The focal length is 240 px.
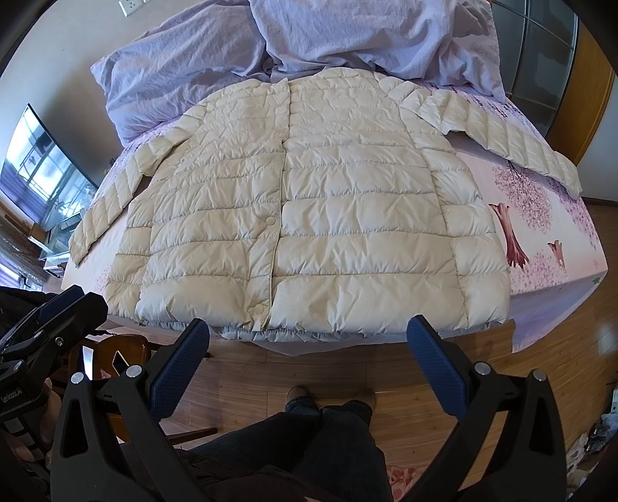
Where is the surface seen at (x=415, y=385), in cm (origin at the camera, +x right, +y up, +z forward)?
(43.1, -53.8, 77.7)

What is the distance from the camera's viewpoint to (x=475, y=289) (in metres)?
0.19

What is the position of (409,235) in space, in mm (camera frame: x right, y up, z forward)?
(101, 16, 223)

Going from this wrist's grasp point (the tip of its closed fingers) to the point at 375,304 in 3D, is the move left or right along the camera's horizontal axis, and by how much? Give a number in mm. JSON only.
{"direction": "right", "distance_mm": 57}

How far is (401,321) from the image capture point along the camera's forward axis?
0.19 metres

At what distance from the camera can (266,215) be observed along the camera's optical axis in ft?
0.89

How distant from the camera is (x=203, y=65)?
415mm

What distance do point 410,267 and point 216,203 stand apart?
23.8cm

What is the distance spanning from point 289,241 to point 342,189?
8.4 centimetres

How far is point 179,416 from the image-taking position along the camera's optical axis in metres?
0.88

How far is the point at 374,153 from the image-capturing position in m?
0.28

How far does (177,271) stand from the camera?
0.24 meters

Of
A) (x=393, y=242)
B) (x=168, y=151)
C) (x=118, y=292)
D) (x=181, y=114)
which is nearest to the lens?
(x=393, y=242)

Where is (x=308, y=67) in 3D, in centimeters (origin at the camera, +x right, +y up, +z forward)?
(0.1, 42.5, 43.2)

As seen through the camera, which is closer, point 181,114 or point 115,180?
point 115,180

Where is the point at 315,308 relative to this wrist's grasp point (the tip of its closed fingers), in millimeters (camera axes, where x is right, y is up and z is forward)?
(5, -14, 76)

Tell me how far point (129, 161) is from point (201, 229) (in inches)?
15.40

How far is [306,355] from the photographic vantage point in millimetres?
914

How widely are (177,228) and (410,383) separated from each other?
0.95 meters

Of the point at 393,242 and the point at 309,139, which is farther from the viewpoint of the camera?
the point at 309,139

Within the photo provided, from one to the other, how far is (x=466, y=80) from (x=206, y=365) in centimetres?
144.1

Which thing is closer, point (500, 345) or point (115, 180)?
point (115, 180)

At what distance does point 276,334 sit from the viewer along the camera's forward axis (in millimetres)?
222

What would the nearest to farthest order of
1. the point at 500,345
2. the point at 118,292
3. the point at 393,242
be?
the point at 393,242
the point at 118,292
the point at 500,345

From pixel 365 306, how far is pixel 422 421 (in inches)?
36.24

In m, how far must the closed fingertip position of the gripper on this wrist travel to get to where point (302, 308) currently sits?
0.08

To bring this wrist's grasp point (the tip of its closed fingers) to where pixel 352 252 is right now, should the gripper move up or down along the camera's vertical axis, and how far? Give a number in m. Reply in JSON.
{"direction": "up", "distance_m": 0.036}
